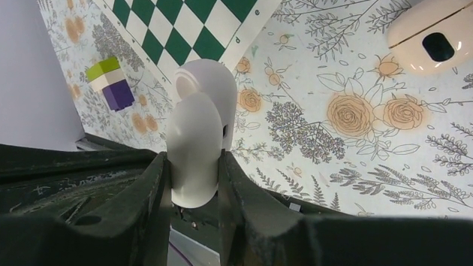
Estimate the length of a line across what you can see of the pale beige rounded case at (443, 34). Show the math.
True size ≈ 4.3 cm
Endpoints: (425, 0), (459, 64)
Apparent size = √((459 − 425)² + (64 − 0)²) = 72 px
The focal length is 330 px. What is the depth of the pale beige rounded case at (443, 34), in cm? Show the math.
Depth = focal length × true size / apparent size = 330 × 4.3 / 72 = 19.7 cm
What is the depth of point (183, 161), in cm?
12.6
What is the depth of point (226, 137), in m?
0.146
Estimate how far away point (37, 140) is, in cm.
77.8
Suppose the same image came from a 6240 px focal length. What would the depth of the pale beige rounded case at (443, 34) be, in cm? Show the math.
Depth = focal length × true size / apparent size = 6240 × 4.3 / 72 = 372.7 cm
